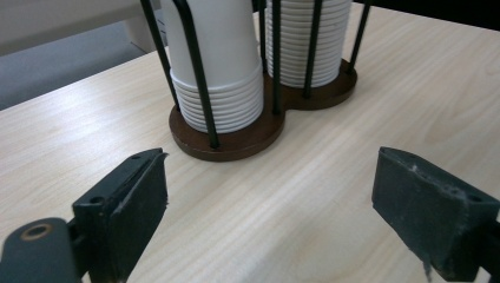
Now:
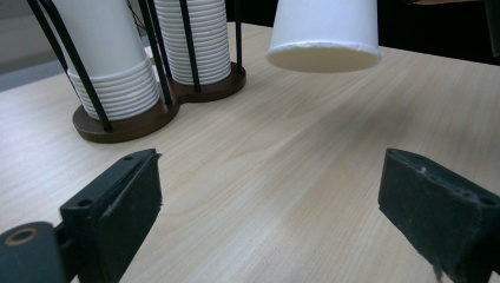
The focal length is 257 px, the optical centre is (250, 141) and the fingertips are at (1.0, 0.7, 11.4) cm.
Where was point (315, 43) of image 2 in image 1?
out of view
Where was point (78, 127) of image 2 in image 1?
[179, 140]
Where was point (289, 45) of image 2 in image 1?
out of view
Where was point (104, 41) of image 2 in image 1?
[226, 46]
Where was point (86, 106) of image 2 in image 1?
[187, 115]
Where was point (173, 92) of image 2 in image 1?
[281, 99]
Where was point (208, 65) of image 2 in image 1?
[322, 66]
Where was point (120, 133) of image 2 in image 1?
[231, 153]
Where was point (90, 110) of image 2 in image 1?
[192, 120]
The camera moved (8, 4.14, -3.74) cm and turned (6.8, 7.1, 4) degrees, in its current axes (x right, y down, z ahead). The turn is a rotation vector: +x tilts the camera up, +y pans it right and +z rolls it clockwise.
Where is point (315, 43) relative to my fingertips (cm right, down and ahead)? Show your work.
Match in image 1: out of view, so can't triangulate
Depth ≈ 15.2 cm
Right of the camera = (x − centre x) × depth ÷ focal length = (315 − 250) × 15.2 ÷ 257 = 3.8 cm
Down from the camera = (y − centre y) × depth ÷ focal length = (43 − 141) × 15.2 ÷ 257 = -5.8 cm
Offset = (right, down, depth) − fingertips = (3.8, -5.8, 15.2) − (1.0, 0.7, 11.4) = (2.8, -6.5, 3.8) cm
Between the fingers? no
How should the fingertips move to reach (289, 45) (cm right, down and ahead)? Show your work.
Match in image 1: out of view, so can't triangulate
Depth ≈ 15.9 cm
Right of the camera = (x − centre x) × depth ÷ focal length = (289 − 250) × 15.9 ÷ 257 = 2.4 cm
Down from the camera = (y − centre y) × depth ÷ focal length = (45 − 141) × 15.9 ÷ 257 = -5.9 cm
Offset = (right, down, depth) − fingertips = (2.4, -5.9, 15.9) − (1.0, 0.7, 11.4) = (1.4, -6.6, 4.5) cm
Between the fingers? no
